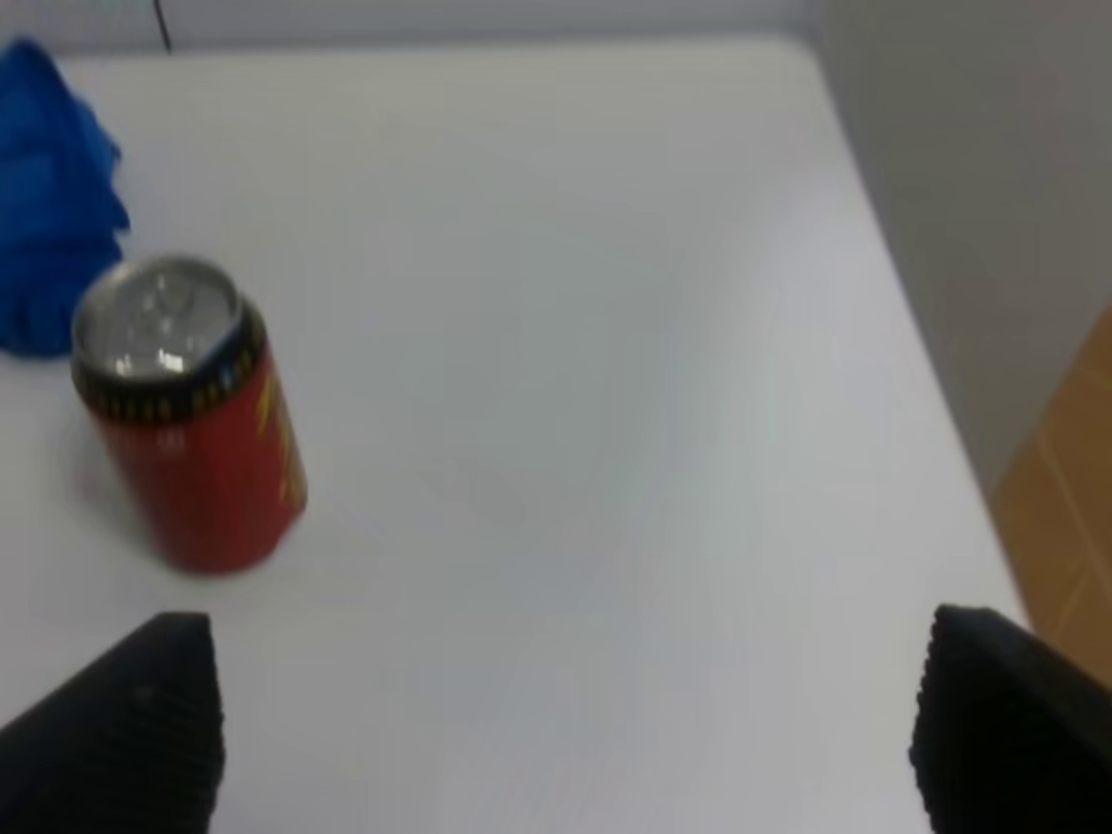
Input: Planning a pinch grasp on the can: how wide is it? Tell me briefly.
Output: 5.9 centimeters wide.
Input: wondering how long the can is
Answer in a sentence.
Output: I make the can about 11.9 centimeters.
